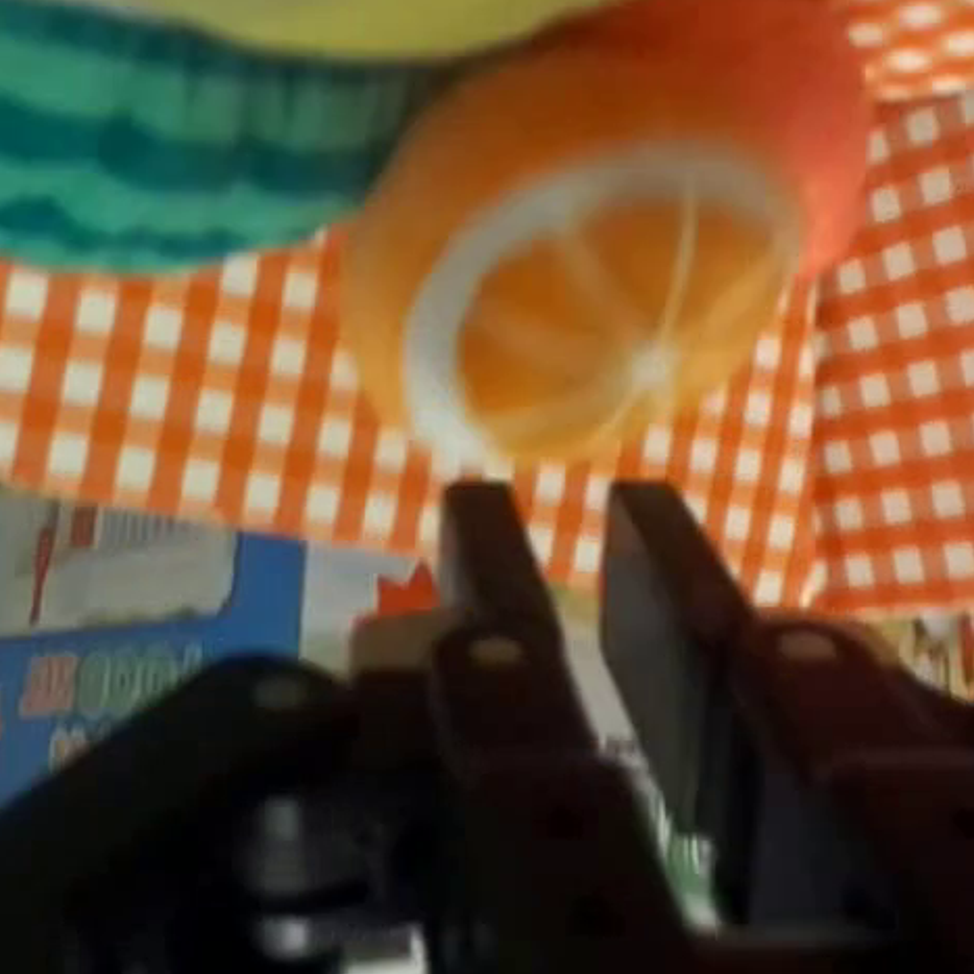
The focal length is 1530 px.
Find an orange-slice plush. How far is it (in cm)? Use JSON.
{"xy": [612, 199], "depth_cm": 18.0}
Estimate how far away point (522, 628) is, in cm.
13.1
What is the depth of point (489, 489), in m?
0.162
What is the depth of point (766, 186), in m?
0.184
